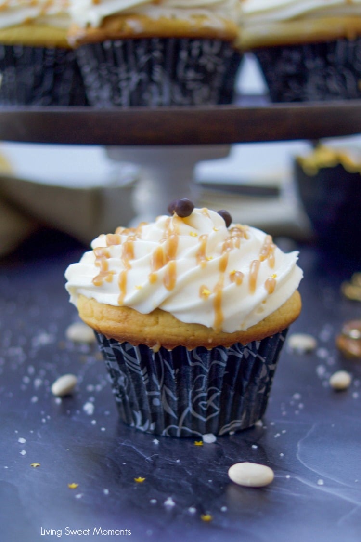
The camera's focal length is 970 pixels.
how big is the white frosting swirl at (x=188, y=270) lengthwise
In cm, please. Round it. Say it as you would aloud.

seven centimetres

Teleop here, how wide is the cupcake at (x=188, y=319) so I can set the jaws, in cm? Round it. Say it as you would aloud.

seven centimetres

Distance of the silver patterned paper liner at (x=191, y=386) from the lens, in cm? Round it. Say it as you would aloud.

thirty-two centimetres

